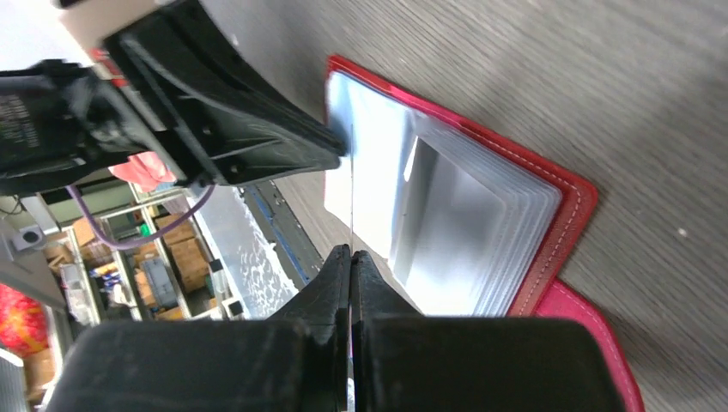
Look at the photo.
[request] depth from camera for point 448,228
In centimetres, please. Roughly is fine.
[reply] Depth: 16 cm.
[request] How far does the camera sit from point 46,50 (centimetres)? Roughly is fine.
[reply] I'd estimate 58 cm.
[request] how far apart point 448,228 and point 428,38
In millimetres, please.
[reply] Around 79 mm.
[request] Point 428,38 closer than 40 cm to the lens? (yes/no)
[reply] yes
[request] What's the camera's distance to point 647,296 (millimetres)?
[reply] Around 114 mm.
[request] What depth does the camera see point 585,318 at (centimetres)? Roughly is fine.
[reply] 13 cm, roughly.
